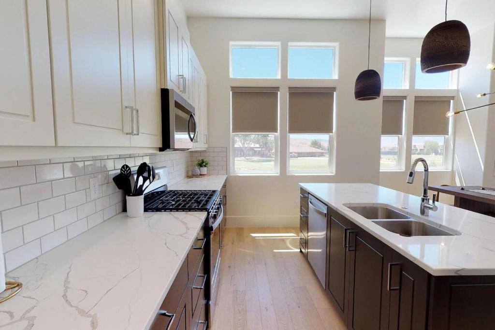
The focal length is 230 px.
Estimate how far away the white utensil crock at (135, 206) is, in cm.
150.7
